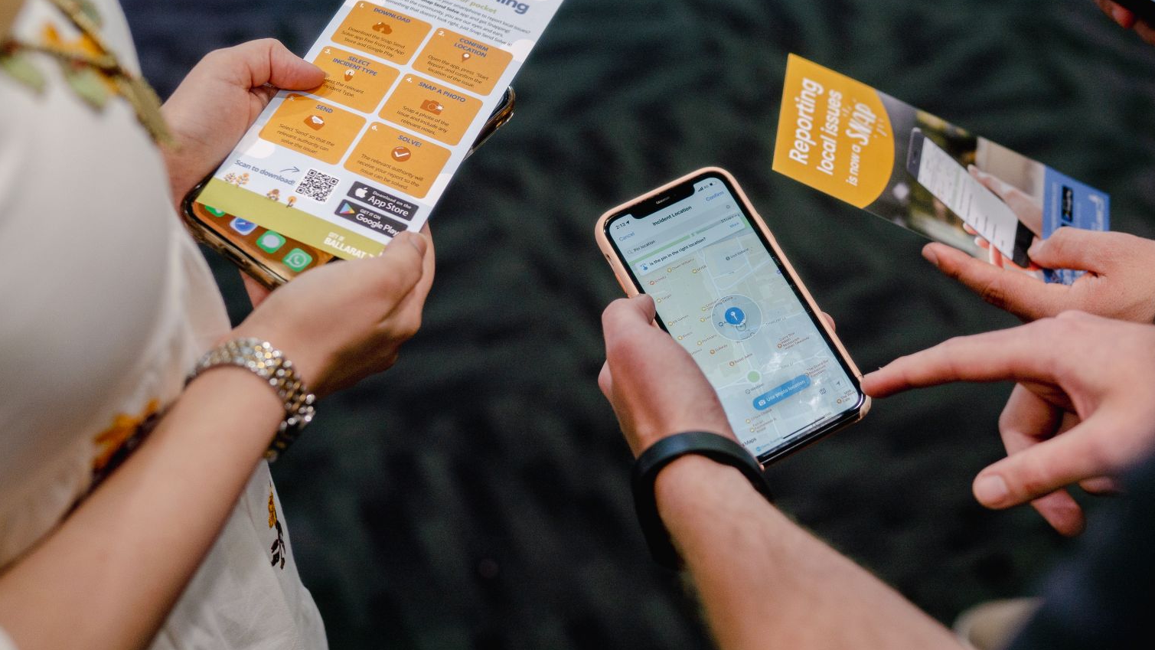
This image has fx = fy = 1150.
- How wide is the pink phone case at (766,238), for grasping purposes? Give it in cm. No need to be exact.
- 7 cm
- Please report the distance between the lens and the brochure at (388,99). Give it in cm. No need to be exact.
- 55 cm
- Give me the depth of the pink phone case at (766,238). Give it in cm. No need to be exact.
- 60 cm
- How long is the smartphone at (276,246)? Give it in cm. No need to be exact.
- 15 cm
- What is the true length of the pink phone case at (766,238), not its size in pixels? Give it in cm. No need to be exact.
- 15 cm
